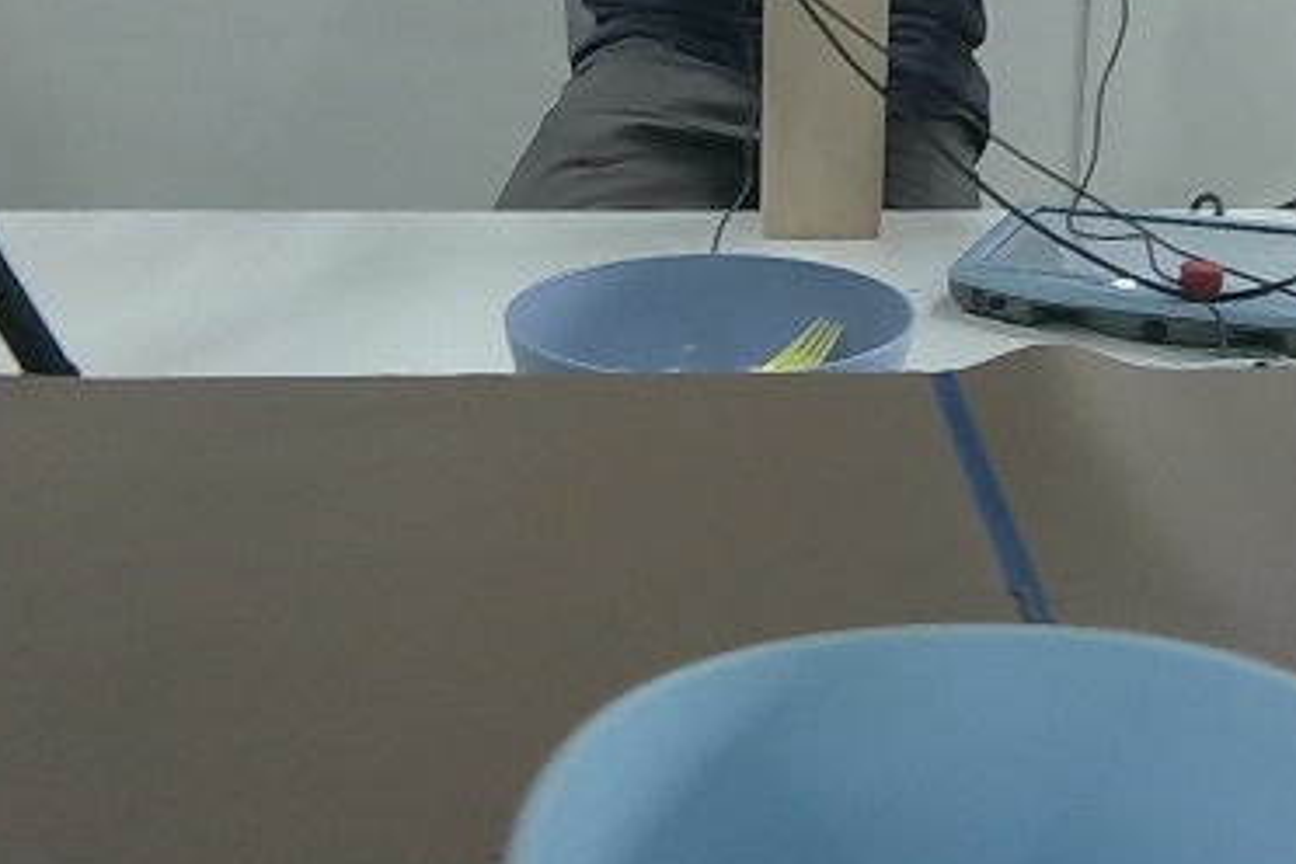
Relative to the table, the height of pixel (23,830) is 0.00 m.
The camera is 0.24 m above the table.
